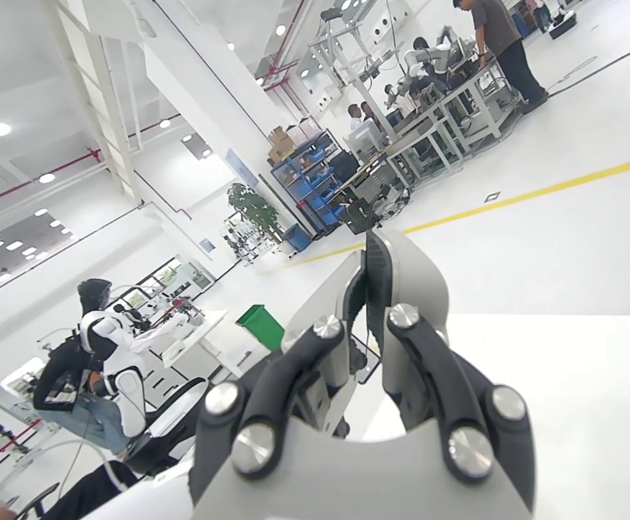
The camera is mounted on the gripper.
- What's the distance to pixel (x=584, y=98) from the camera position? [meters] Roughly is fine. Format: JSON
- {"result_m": 2.38}
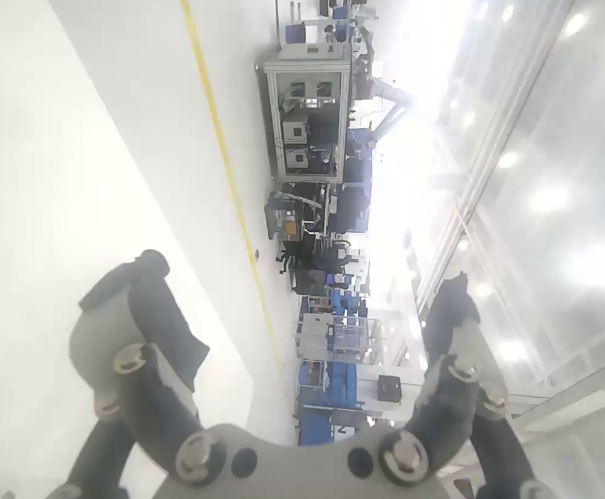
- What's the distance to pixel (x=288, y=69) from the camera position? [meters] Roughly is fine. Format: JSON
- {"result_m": 2.92}
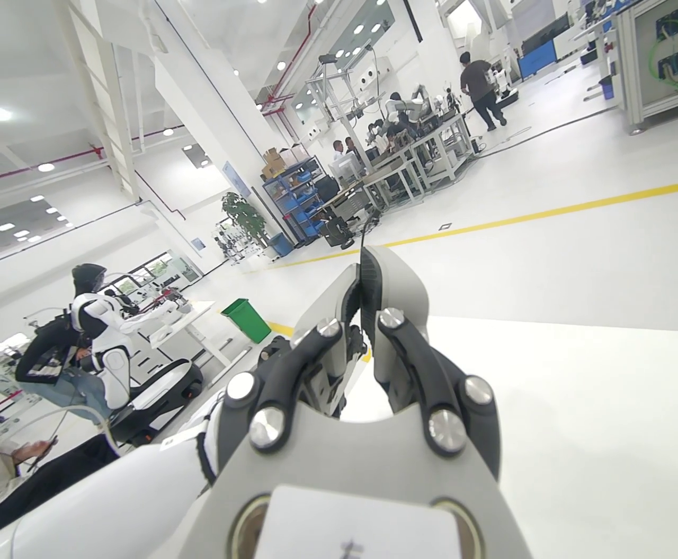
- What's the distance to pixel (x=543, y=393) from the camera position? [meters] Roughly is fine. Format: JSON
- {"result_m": 0.32}
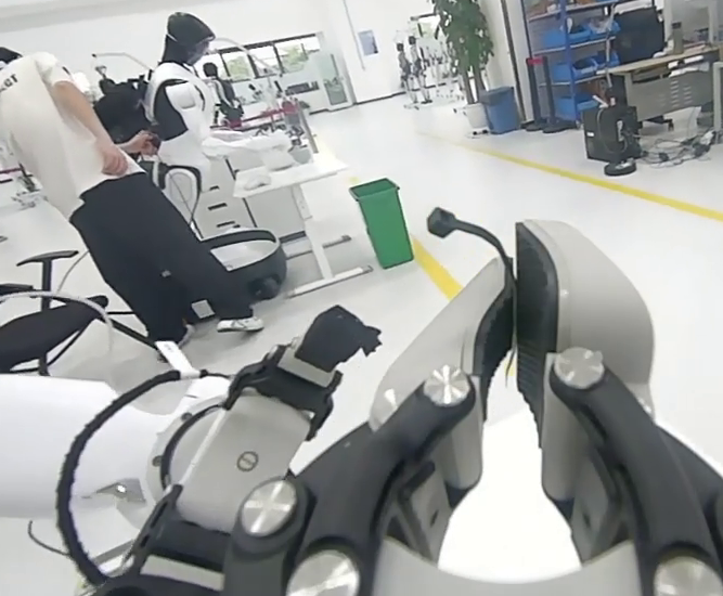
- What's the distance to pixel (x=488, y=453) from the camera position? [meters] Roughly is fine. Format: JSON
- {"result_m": 0.57}
